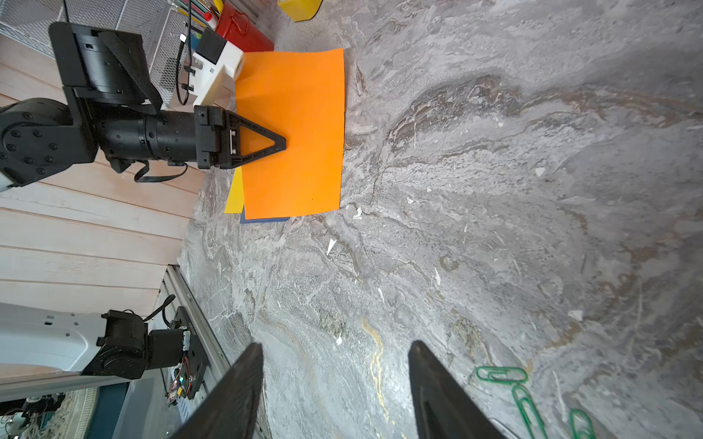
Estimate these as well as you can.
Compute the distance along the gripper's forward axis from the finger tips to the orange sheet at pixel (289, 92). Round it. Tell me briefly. Approximately 31 centimeters.
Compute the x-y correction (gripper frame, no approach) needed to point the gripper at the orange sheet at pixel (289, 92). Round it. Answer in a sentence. The sideways and vertical offset from the gripper's axis to the orange sheet at pixel (289, 92) is 7 centimeters to the left and 8 centimeters up.
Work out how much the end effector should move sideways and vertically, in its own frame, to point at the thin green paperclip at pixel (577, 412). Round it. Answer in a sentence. Move 13 centimeters to the right and 6 centimeters down.
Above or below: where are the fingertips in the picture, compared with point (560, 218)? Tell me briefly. In the picture, the fingertips are below point (560, 218).
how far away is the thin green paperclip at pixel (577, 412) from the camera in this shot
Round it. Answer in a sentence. Its depth is about 13 centimeters.
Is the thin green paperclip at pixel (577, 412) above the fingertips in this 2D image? No.
